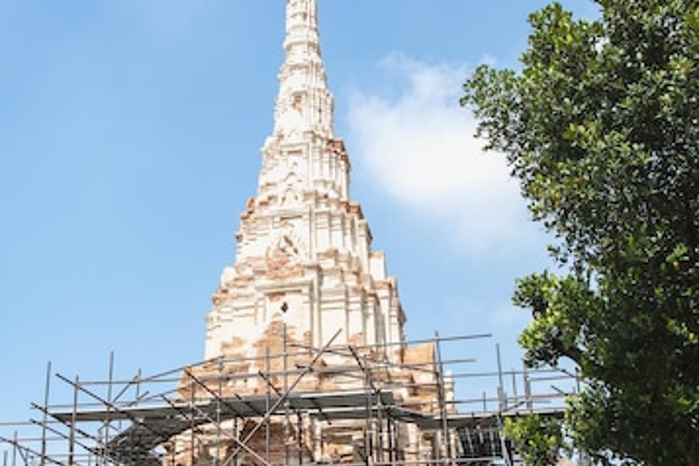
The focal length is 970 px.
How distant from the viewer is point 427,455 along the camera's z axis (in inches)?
870

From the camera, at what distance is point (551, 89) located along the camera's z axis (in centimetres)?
1255

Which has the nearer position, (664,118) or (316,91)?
(664,118)

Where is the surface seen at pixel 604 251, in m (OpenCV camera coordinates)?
(3.05, 0.23, 11.90)

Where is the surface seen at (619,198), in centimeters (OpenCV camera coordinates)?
(317, -39, 1171)

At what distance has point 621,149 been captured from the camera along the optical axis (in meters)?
11.3

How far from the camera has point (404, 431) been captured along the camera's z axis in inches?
902

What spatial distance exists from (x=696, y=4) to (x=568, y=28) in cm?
151

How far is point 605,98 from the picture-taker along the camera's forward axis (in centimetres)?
1228

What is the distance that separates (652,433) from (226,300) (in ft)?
56.3

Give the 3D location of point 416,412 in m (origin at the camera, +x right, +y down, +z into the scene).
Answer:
(1.37, 3.70, 19.95)

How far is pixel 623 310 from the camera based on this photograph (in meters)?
11.3

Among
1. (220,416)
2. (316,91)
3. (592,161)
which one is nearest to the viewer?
(592,161)

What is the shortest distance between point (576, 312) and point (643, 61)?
3.22m

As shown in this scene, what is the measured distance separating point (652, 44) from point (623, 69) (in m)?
0.49

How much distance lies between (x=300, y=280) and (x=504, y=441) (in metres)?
8.86

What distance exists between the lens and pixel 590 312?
11517 millimetres

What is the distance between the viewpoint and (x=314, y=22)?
1384 inches

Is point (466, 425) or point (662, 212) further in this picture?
point (466, 425)

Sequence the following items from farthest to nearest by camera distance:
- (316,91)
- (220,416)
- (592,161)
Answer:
(316,91) → (220,416) → (592,161)

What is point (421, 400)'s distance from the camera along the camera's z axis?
80.7 feet

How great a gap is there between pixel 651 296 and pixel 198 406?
9882 millimetres

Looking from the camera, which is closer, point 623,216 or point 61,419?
point 623,216
